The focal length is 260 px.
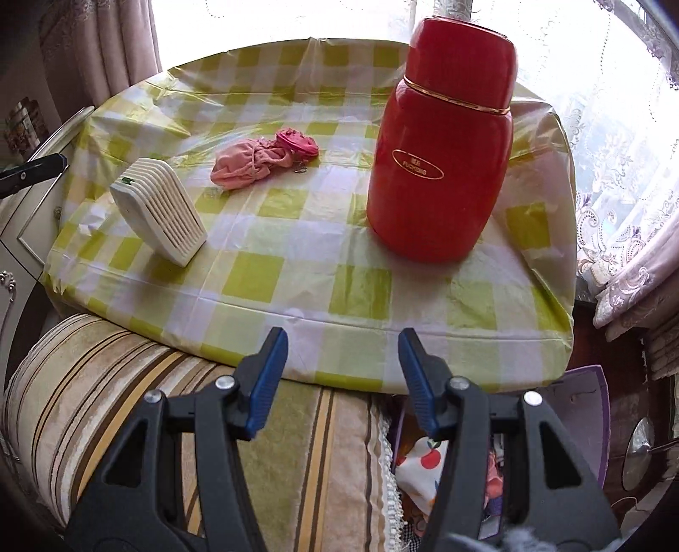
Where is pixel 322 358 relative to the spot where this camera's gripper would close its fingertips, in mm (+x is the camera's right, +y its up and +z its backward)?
(-18, -43, -88)

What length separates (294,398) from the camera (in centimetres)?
19.3

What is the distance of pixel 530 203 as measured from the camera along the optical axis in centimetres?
25.5

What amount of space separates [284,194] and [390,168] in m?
0.172

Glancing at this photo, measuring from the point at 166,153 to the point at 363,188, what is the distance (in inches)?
17.45

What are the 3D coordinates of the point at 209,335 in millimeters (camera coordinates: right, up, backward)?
(-130, -67, -227)

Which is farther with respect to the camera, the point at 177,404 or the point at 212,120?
the point at 212,120

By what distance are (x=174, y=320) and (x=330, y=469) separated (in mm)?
211

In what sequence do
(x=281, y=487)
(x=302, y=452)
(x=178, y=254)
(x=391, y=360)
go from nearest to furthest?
(x=281, y=487) < (x=302, y=452) < (x=391, y=360) < (x=178, y=254)

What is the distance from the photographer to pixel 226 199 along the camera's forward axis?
33.8 cm

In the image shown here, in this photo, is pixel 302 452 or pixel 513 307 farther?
pixel 513 307

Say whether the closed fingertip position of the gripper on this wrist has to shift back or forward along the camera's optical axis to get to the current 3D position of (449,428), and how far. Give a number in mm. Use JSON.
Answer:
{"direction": "back", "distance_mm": 66}

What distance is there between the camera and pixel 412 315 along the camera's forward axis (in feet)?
0.784

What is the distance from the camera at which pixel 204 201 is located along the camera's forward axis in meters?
0.339

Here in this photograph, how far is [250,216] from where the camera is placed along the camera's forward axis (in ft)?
1.035

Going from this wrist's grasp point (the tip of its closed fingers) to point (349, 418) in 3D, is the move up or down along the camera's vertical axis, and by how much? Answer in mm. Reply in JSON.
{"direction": "down", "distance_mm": 87}

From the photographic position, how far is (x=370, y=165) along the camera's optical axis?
376 mm

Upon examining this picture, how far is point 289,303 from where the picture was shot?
0.811 feet

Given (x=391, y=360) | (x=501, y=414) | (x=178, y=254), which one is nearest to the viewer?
(x=501, y=414)

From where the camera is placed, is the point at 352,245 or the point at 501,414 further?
the point at 352,245

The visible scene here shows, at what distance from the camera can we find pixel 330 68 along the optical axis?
461 mm

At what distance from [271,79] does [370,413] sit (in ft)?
2.144

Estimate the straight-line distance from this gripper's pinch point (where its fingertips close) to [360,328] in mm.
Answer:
107

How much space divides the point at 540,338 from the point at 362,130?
0.444m

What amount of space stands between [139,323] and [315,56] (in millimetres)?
606

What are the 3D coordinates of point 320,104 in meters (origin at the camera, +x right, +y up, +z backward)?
(-0.047, 0.347, -0.485)

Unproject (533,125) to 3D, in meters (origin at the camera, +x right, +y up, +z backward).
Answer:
(0.252, 0.186, -0.238)
